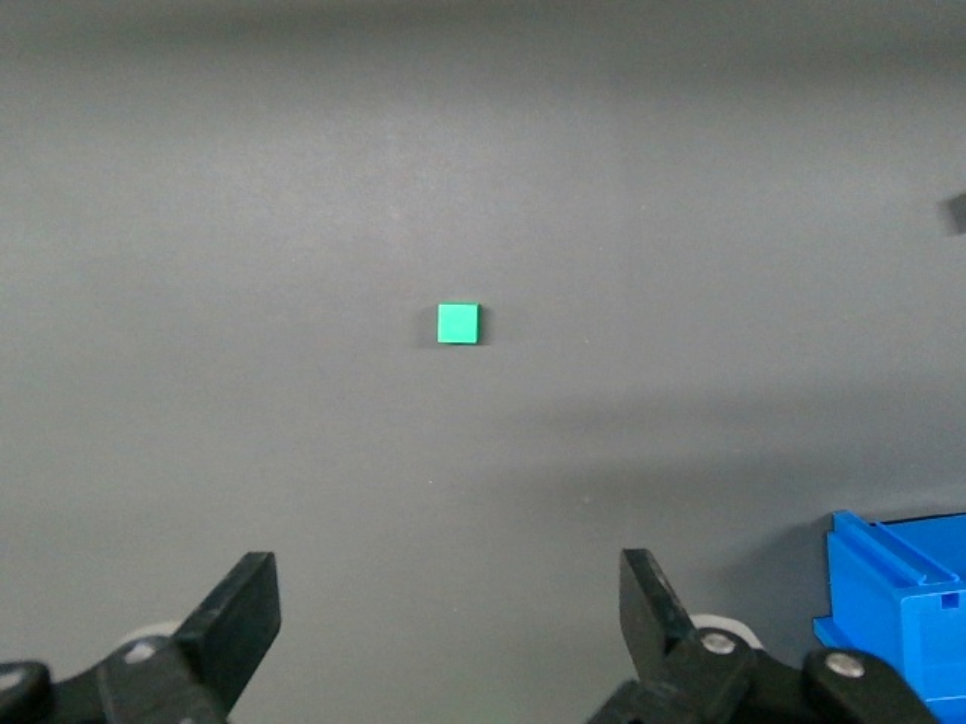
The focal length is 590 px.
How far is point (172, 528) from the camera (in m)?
0.62
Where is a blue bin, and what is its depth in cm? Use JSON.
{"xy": [898, 611], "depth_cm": 44.7}
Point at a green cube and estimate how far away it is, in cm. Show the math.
Position in the image: (458, 322)
Edges: (438, 322), (479, 322)
Size in pixels = 479 - 438 = 41 px
Real size ≈ 3.8 cm
Depth = focal length × real size / size in pixels = 590 × 3.8 / 41 = 54.7 cm
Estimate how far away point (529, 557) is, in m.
0.61
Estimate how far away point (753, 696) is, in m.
0.10
